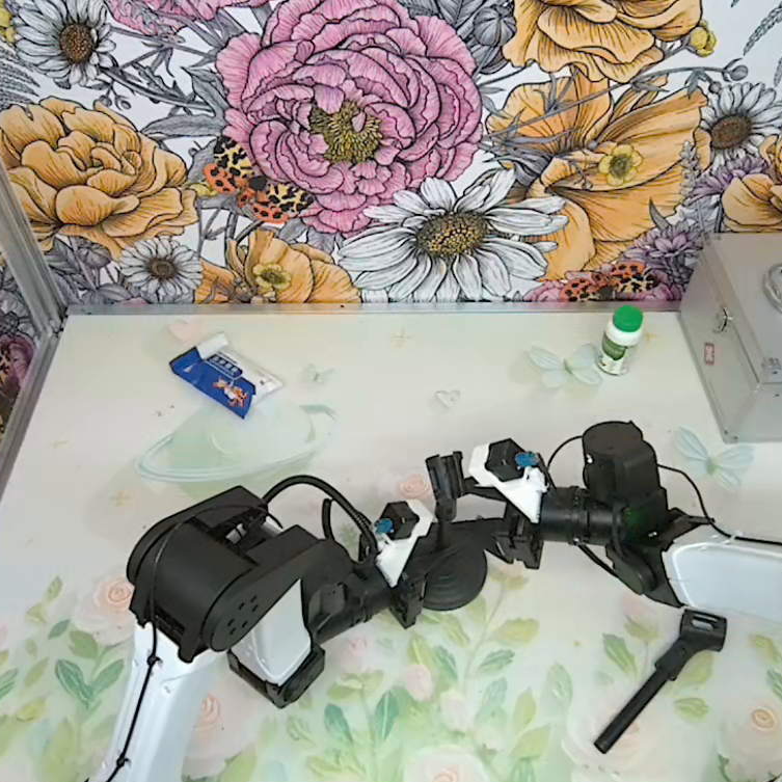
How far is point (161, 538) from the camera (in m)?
0.586
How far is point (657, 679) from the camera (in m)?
0.860
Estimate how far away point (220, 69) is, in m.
0.973
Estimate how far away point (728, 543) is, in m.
0.636
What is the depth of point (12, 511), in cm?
102.7
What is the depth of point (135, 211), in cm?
113.8
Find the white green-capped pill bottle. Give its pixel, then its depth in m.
(623, 330), 1.096 m
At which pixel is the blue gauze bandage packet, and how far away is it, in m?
(237, 384), 1.097 m
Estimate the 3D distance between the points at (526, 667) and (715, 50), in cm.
76.6
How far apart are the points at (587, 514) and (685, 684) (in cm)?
24.9
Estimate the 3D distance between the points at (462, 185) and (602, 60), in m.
0.243
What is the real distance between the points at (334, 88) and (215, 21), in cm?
16.0
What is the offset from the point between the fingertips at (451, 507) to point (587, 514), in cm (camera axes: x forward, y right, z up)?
-8.0, 13.0, 0.6
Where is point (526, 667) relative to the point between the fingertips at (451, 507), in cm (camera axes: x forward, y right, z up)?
2.2, 8.5, -18.3
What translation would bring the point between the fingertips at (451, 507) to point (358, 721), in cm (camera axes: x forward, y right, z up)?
-1.8, -10.0, -22.7
